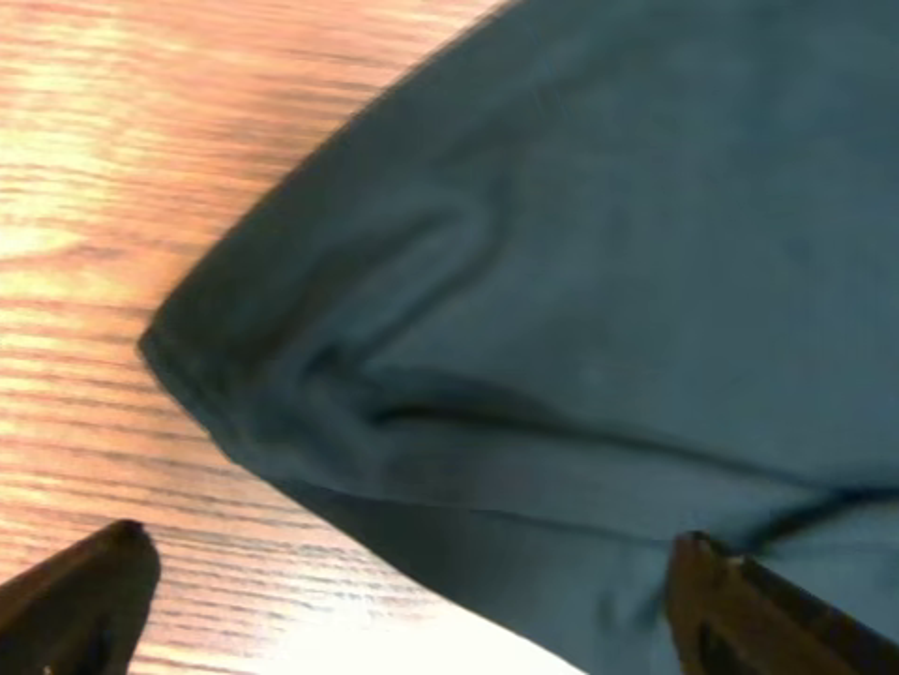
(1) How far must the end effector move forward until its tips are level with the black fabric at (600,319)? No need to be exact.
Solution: 9cm
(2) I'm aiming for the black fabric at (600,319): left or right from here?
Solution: Right
